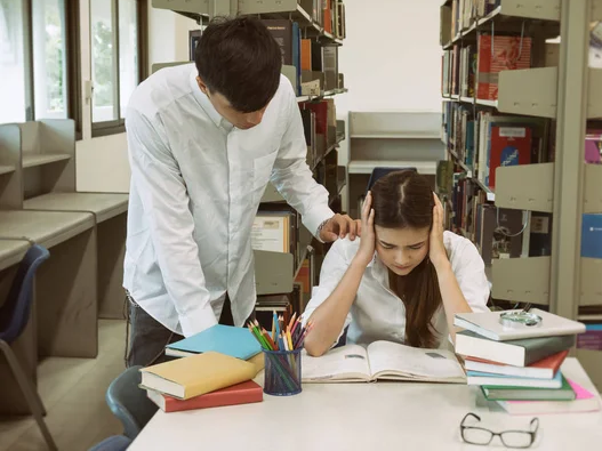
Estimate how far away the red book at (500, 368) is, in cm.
156.3
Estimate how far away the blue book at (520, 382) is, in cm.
156.7
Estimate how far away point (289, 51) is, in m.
3.44
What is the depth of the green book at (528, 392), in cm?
156.7
